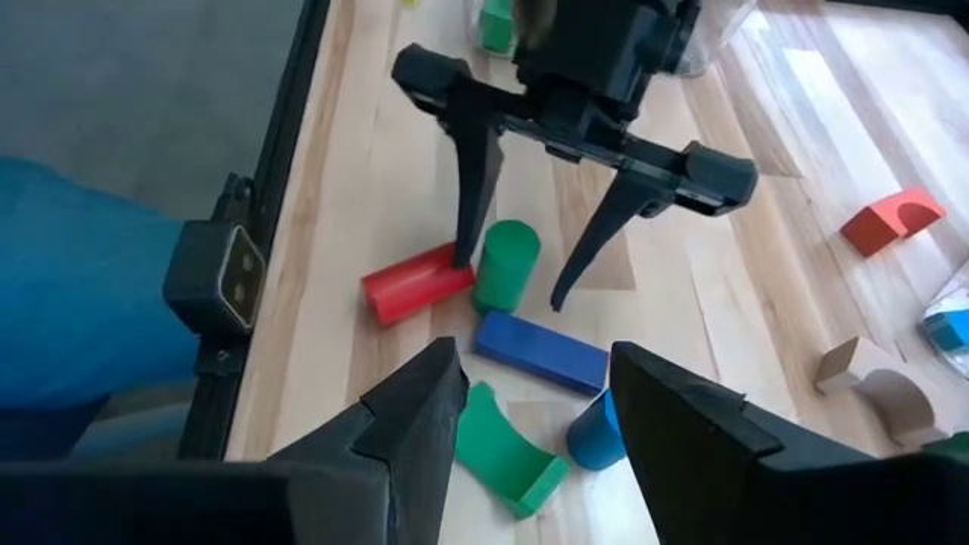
In the camera view, does sliding the red cylinder at <415, 282> toward the blue cylinder at <594, 439> mean moving it left or right?
Answer: right
Which side of the red cylinder at <415, 282> is the blue cylinder at <594, 439> not on, right or left?
Answer: left
Zoomed in at the top of this image and scrolling down, which of the green cylinder at <512, 244> or the blue cylinder at <594, 439> comes into view first?
Answer: the green cylinder
A horizontal line sweeps up the photo from the bottom edge. Which of the blue cylinder at <594, 439> or the green cylinder at <512, 244> does it touch first?
Answer: the blue cylinder
